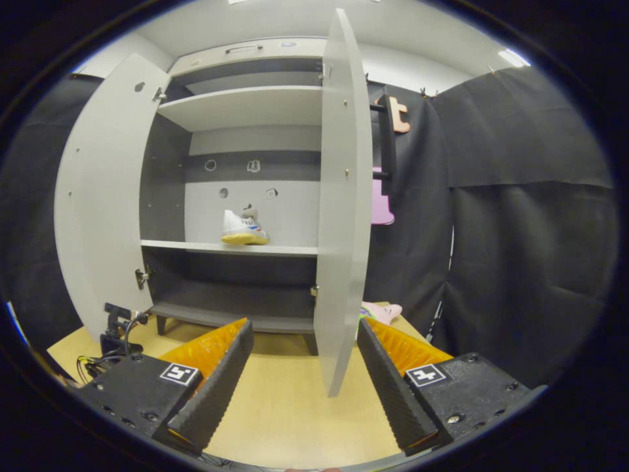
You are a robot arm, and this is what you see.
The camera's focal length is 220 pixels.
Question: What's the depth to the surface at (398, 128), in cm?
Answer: I'd say 96.2 centimetres.

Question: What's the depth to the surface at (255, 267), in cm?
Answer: I'd say 71.5 centimetres.

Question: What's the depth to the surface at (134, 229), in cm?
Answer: I'd say 39.6 centimetres.

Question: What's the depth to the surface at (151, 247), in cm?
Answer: I'd say 47.2 centimetres.

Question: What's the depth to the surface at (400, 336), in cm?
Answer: I'd say 11.0 centimetres.

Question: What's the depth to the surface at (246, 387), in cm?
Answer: I'd say 33.5 centimetres.

